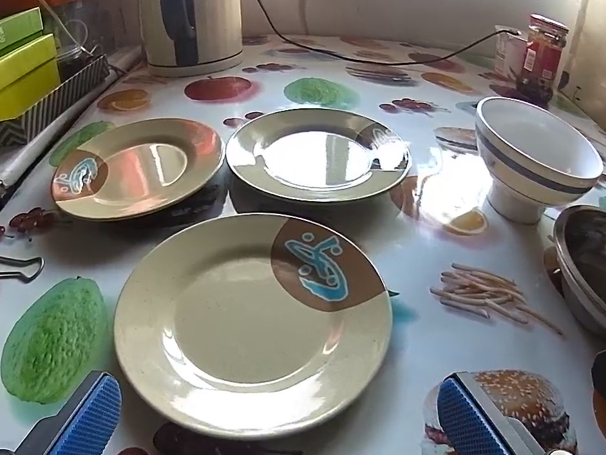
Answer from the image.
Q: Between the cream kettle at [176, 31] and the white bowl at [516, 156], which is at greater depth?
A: The cream kettle sits farther back.
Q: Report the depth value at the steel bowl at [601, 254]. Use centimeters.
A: Its depth is about 23 centimeters.
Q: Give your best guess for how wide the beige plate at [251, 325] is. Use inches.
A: About 6 inches.
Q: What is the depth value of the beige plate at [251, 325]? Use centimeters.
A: 21 centimeters or so.
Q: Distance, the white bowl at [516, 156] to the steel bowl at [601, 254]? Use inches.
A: Looks like 4 inches.
